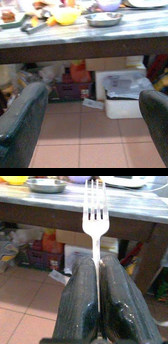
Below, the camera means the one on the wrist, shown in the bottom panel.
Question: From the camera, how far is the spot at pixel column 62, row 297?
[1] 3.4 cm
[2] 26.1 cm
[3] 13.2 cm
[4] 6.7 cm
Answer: 4

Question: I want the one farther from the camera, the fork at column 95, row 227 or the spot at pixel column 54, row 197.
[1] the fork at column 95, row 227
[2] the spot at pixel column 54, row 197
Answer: 2

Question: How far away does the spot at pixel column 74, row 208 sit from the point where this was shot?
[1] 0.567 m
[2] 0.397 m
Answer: 2

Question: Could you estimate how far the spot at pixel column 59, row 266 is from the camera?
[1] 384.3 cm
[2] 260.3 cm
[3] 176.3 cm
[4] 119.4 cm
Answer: 4

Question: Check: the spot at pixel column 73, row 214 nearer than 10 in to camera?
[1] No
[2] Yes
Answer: 1

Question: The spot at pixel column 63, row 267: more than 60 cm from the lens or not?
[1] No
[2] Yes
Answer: 2

